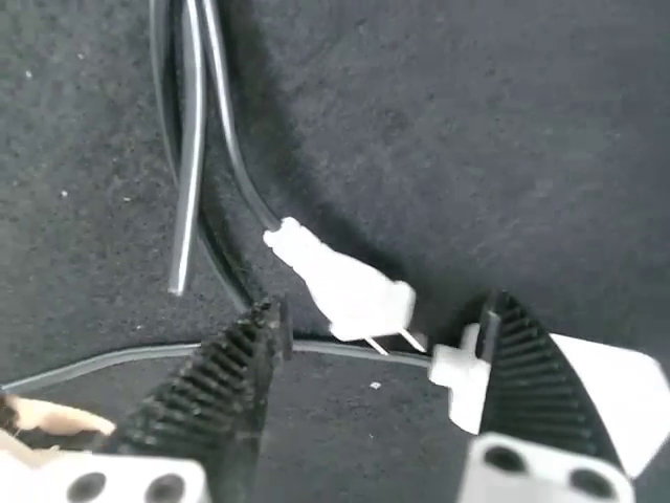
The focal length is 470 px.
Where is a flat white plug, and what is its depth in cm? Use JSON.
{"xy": [340, 284], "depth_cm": 12.5}
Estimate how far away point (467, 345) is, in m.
0.135
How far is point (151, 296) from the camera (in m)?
0.146
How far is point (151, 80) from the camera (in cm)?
11.3
